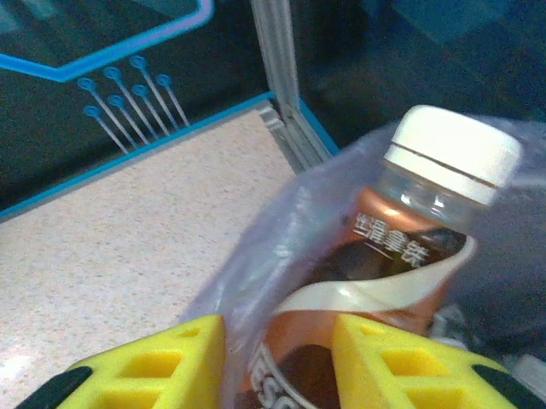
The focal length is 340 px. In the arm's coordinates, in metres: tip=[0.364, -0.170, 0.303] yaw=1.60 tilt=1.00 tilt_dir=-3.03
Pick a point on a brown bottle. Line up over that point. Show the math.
Brown bottle: at (401, 247)
Spot straight below the gripper: (283, 337)
Gap right in the picture ~ 0.036 m
Gap up in the picture ~ 0.021 m
Picture right, in the arm's axes = (cos(yaw), sin(yaw)) = (cos(1.60), sin(1.60)) = (-0.029, 1.000)
Picture up, in the arm's axes = (-sin(yaw), cos(yaw)) = (-1.000, -0.029)
Move = gap right * picture right + gap up * picture up = 0.036 * (-0.029, 1.000) + 0.021 * (-1.000, -0.029) = (-0.022, 0.035) m
Goal = tip + move = (0.364, -0.170) + (-0.022, 0.035) = (0.342, -0.135) m
Length of the move = sqrt((-0.022)**2 + 0.035**2) = 0.041 m
Already lined up (within 0.02 m)? 0.041 >= 0.02, so no
